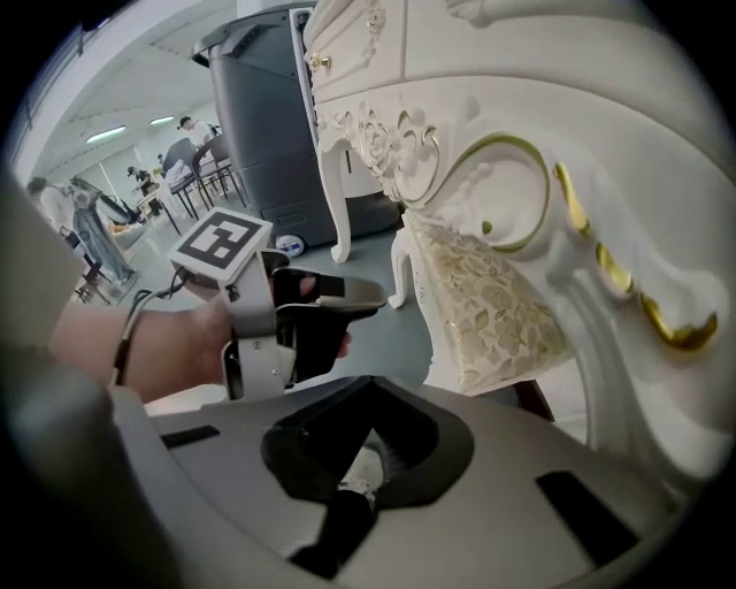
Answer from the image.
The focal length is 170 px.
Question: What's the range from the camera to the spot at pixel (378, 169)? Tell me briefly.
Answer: About 4.8 inches from the camera.

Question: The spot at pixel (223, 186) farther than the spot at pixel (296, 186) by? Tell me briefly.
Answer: About 34.3 inches further away.

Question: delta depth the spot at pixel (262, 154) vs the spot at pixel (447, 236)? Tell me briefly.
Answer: I'd say 8.5 inches.

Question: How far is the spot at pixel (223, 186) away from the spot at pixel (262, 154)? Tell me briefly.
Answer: 71.2 inches

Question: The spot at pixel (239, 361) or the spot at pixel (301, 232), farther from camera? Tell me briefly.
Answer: It's the spot at pixel (301, 232).

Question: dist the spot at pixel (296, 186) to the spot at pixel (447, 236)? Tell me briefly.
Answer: They're about 25.1 inches apart.

